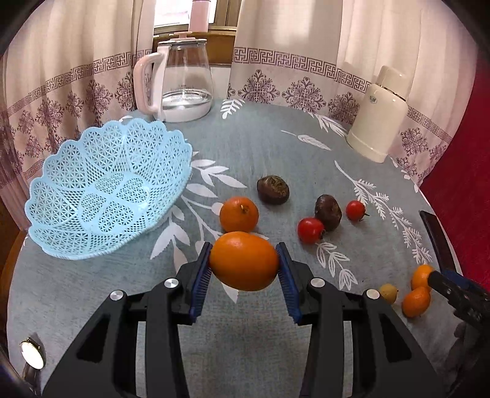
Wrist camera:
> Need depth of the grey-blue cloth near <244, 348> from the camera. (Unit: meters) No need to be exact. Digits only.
0.12
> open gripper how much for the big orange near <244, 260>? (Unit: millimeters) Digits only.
40
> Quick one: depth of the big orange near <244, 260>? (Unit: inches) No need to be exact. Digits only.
4
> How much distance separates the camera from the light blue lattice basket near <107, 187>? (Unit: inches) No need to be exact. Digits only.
8
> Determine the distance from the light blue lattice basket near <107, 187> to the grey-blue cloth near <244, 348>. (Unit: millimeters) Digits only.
242
